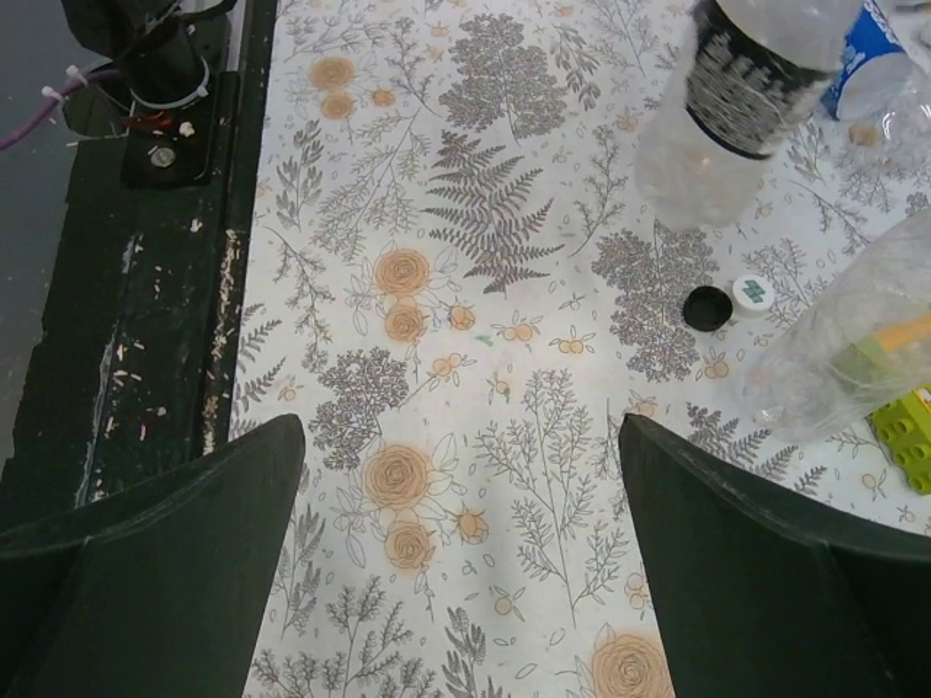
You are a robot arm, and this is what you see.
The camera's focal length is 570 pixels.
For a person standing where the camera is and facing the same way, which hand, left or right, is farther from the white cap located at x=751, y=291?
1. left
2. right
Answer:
1. left
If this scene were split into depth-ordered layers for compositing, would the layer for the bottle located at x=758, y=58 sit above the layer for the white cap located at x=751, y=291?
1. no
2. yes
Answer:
2. yes
